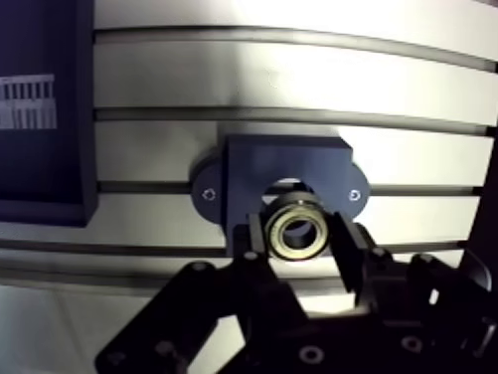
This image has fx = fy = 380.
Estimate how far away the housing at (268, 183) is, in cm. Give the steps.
True size ≈ 10.4 cm
Endpoints: (194, 206), (351, 158)
Size in pixels = √((351 - 194)² + (206 - 158)²) = 164 px
Depth = focal length × true size / size in pixels = 380 × 10.4 / 164 = 24.1 cm
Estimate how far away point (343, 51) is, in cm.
21.8
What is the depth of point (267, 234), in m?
0.17
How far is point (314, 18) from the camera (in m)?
0.21
